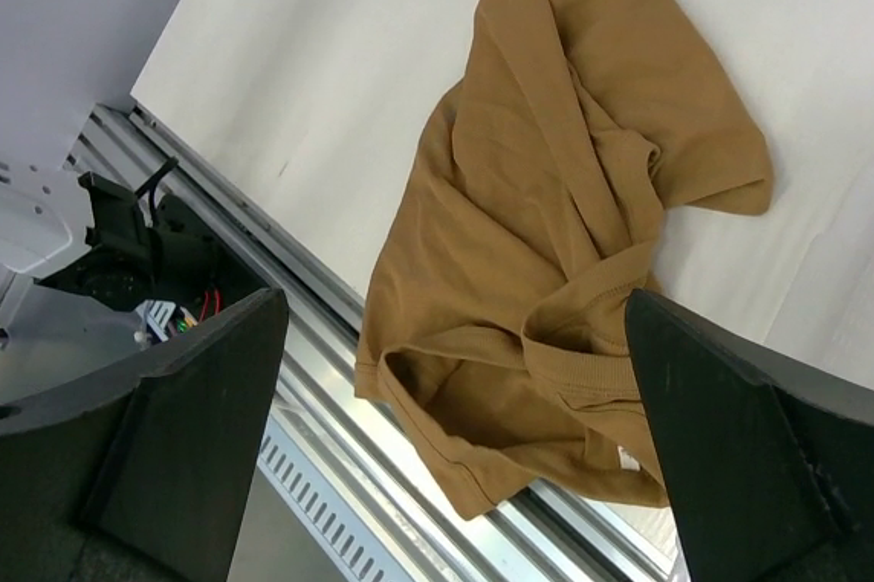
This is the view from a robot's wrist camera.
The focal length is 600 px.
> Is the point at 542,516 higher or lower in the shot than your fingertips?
lower
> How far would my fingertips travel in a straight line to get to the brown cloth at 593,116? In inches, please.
10.2
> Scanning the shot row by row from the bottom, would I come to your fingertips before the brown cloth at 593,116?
yes
